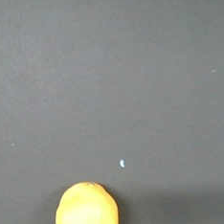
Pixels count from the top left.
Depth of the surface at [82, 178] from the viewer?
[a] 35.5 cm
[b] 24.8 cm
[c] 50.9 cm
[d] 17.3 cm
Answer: a
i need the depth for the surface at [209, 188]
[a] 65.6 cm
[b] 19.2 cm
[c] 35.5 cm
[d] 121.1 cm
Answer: c
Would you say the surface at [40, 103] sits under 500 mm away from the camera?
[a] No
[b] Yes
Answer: b
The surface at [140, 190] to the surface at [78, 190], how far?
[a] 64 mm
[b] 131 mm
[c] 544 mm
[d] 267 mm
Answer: a
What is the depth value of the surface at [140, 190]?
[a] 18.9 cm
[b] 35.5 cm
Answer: b
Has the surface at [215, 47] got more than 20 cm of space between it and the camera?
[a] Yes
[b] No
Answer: a
